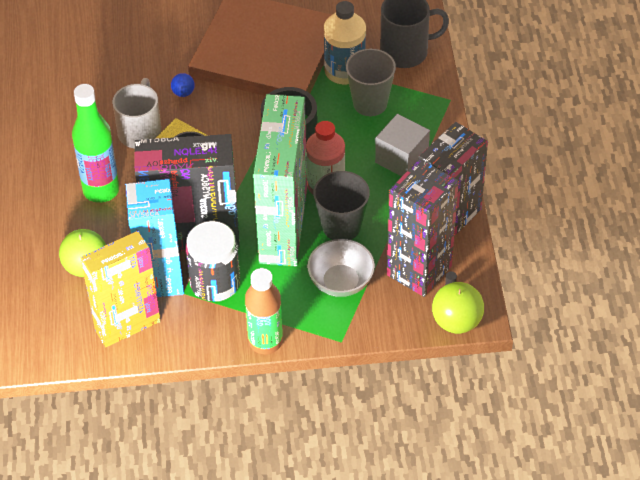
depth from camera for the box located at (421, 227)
253 centimeters
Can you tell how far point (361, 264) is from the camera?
268 centimeters
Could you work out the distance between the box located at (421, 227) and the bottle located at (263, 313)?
26 centimeters
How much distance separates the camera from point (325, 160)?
270 centimeters
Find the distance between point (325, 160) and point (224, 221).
19 centimeters
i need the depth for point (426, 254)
257 centimeters
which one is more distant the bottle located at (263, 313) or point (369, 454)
point (369, 454)
